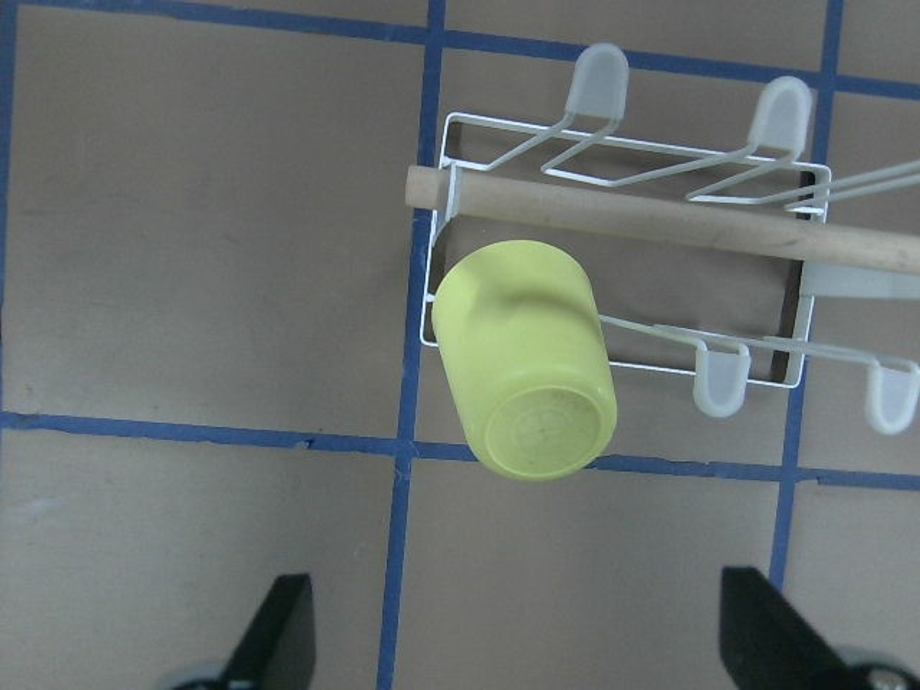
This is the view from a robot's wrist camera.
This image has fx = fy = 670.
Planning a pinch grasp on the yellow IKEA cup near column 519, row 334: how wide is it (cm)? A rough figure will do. 6 cm, roughly.
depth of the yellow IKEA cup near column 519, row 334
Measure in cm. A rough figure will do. Maybe 25 cm.
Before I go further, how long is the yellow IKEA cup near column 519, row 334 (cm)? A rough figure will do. I make the yellow IKEA cup near column 519, row 334 about 10 cm.
